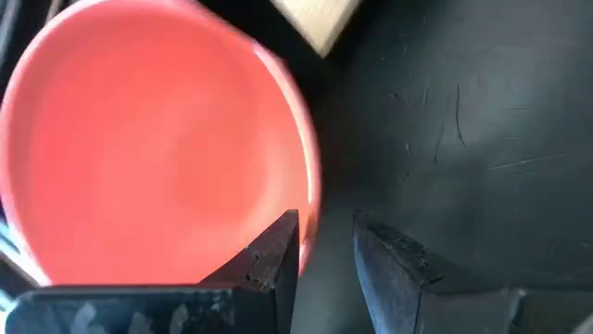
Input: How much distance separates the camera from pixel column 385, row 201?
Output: ~16.7 centimeters
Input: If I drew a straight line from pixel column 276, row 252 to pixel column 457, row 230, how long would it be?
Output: ~12.7 centimeters
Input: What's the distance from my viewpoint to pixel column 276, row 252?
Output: ~7.1 centimeters
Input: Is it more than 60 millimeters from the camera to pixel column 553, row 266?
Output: Yep
